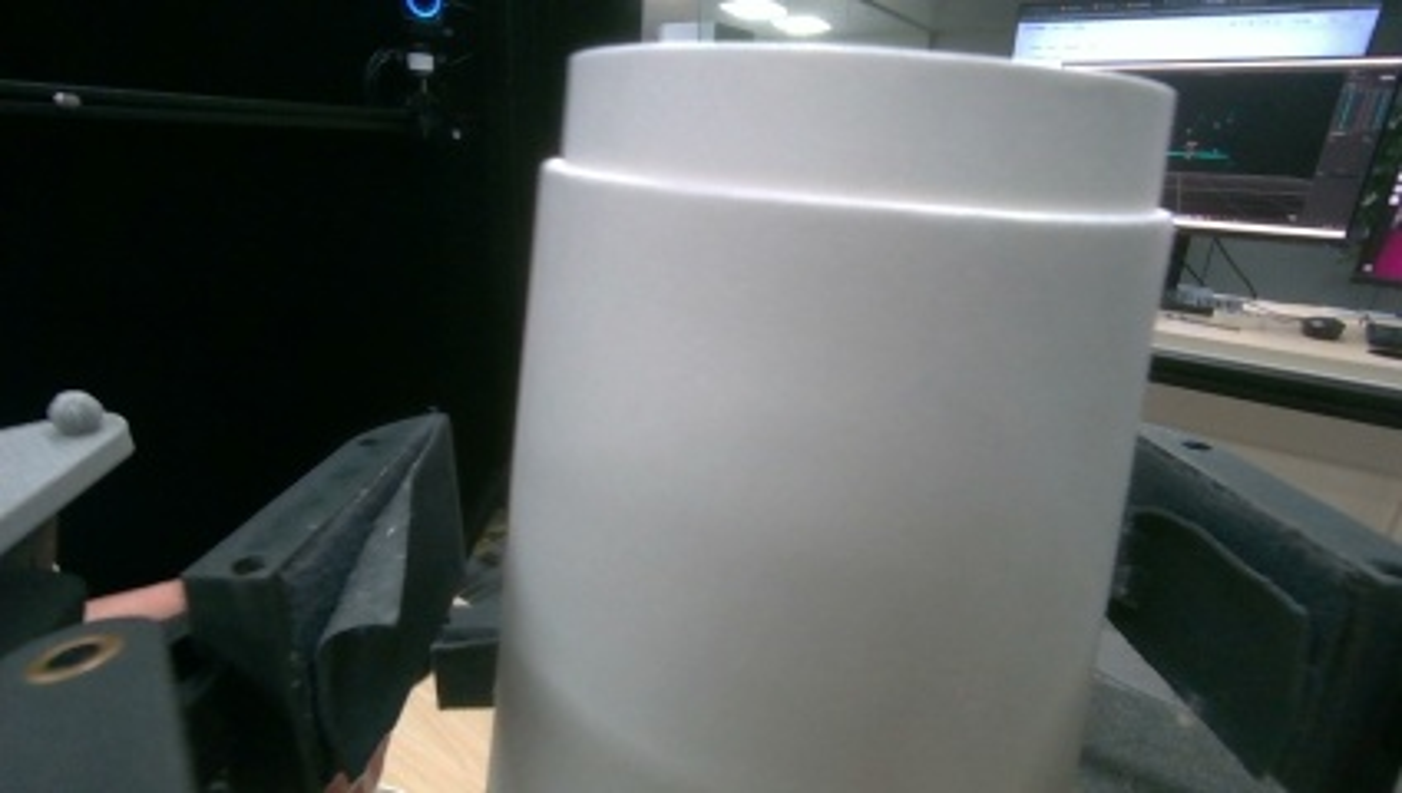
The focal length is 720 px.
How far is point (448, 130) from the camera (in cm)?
139.4
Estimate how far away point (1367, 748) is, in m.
0.062
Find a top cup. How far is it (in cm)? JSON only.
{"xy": [867, 133], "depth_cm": 5.7}
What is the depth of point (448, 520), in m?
0.079
